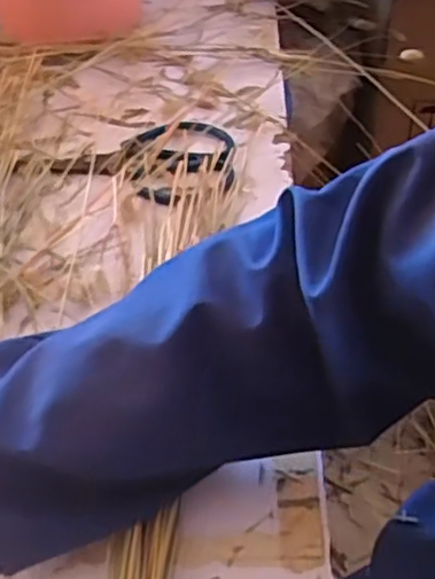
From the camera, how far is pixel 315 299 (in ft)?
1.22

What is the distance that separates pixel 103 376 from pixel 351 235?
15.0 cm

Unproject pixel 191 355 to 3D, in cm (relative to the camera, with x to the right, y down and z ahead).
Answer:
(-1.4, 3.3, 40.5)

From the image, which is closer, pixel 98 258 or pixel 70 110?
pixel 98 258

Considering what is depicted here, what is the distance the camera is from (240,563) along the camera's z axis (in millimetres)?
465

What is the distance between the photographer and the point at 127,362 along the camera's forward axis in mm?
406

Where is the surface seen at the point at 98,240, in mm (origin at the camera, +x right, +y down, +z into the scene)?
(-101, -44, 639)

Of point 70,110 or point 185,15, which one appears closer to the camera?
point 70,110

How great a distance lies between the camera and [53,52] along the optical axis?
2.701 ft

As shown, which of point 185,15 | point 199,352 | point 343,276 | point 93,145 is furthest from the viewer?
point 185,15

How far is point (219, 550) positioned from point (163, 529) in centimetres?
3.8

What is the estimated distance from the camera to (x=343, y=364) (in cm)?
39.3

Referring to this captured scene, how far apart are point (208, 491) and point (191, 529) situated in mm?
25

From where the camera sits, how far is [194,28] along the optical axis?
878mm

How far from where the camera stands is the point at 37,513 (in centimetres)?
42.8

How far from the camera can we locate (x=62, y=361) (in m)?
0.41

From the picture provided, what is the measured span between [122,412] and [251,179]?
1.088 ft

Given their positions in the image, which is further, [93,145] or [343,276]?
[93,145]

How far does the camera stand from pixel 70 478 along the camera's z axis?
0.43 meters

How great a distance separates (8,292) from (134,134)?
239 millimetres

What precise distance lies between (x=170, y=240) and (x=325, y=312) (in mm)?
261

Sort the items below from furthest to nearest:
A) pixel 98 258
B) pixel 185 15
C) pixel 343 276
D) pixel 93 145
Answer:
1. pixel 185 15
2. pixel 93 145
3. pixel 98 258
4. pixel 343 276

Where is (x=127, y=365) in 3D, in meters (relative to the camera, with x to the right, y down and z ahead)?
(-0.047, 0.038, 0.406)
